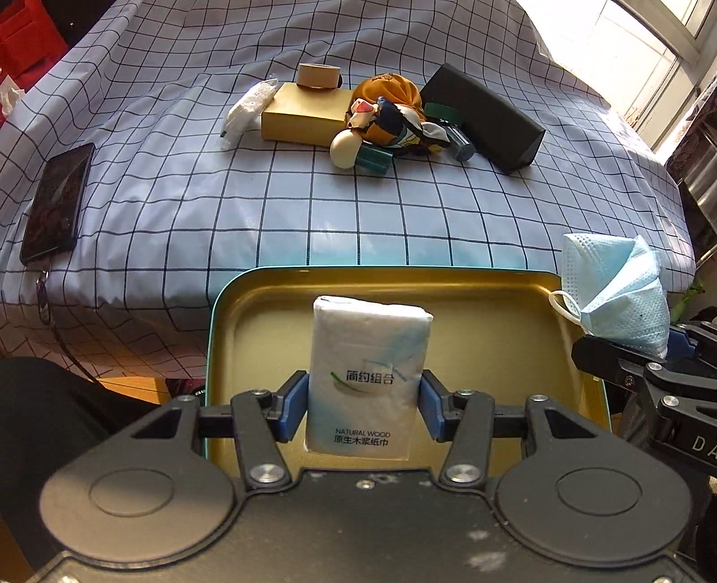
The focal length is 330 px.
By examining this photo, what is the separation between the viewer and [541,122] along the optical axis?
1.532 ft

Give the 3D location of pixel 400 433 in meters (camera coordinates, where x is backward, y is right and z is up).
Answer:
(-0.130, 0.014, -0.057)

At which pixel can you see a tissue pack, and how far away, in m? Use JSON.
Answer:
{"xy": [365, 381], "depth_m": 0.128}

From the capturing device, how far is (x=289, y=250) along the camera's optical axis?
0.875 ft

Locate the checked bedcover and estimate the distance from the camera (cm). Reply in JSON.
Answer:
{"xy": [313, 215], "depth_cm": 28.3}

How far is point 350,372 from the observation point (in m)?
0.128

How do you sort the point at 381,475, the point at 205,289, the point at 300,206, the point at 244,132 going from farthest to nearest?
the point at 244,132, the point at 300,206, the point at 205,289, the point at 381,475

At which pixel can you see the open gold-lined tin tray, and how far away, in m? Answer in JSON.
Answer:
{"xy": [233, 323], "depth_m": 0.237}

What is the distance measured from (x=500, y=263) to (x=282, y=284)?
197 mm

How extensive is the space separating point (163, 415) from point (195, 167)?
0.291 meters

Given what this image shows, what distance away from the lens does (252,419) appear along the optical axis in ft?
0.273

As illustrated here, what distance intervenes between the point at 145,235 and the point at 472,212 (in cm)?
31.1

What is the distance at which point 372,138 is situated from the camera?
29.7 cm

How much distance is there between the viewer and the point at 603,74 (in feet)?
3.024

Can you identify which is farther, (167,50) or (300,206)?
(167,50)

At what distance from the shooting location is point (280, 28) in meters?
0.402

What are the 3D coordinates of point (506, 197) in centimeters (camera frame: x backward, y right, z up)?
(-33.9, 15.4, 11.0)

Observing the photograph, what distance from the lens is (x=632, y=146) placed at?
0.452 m

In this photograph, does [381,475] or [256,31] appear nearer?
[381,475]

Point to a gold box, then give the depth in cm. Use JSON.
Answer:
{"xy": [304, 117], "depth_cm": 29.8}

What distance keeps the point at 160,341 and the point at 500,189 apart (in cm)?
41.8

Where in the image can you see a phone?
(55,201)

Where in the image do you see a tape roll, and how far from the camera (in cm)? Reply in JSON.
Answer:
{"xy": [319, 75], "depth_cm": 31.5}
